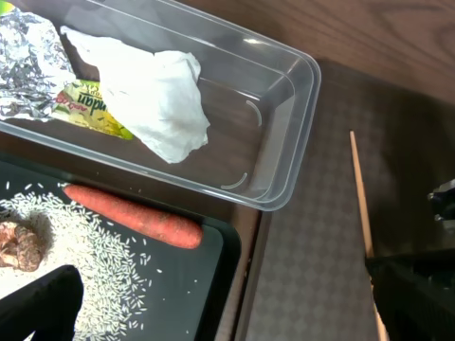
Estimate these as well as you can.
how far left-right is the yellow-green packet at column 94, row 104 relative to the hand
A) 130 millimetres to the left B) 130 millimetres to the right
A
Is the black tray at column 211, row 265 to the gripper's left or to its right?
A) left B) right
A
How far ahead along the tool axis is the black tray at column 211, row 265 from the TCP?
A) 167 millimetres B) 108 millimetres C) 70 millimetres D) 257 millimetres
A
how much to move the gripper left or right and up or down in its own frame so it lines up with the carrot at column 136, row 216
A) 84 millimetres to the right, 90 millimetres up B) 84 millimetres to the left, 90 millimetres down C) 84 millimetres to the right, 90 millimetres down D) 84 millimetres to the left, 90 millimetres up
B
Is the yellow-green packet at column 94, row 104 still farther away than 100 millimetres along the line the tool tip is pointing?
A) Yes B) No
A
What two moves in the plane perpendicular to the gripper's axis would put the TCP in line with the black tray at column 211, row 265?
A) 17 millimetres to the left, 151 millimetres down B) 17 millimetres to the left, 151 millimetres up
A
